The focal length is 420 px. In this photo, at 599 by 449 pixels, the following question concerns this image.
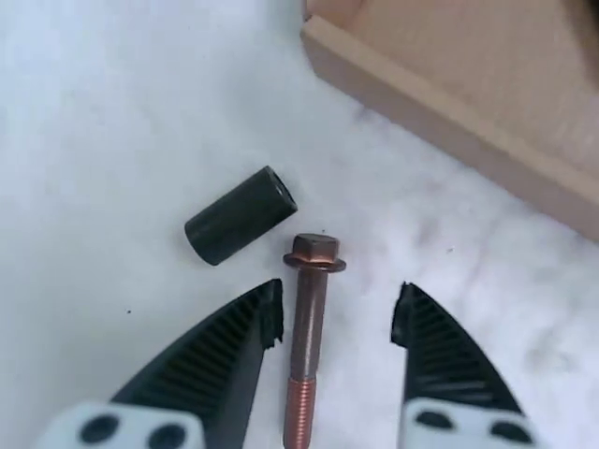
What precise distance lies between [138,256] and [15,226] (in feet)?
0.156

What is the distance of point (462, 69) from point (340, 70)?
4.2cm

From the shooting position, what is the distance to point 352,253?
144mm

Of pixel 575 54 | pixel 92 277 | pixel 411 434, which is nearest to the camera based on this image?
pixel 411 434

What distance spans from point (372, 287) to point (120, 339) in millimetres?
93

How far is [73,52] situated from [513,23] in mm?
146

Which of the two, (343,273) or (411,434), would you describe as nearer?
(411,434)

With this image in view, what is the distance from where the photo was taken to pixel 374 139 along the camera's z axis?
14.0cm

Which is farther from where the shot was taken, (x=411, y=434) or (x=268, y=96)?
(x=268, y=96)

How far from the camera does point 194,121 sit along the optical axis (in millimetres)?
145

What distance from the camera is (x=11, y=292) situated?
0.156m

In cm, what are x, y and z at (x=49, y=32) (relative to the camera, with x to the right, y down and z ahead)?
(-9.1, -6.7, 14.7)

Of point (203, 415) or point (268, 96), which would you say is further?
point (268, 96)

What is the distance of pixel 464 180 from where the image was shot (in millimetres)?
138

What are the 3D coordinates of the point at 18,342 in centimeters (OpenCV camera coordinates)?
(-10.8, 4.4, 15.7)

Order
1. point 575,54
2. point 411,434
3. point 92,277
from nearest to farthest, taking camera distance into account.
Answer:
point 411,434
point 575,54
point 92,277

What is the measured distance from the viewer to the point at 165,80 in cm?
14.5

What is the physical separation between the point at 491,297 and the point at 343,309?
49mm

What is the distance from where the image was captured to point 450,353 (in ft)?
0.312

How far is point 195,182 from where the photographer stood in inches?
5.77

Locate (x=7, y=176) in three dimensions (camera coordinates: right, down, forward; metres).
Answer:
(-0.109, -0.018, 0.152)

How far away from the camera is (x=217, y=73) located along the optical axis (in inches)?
5.62

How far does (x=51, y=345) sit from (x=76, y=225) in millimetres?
46
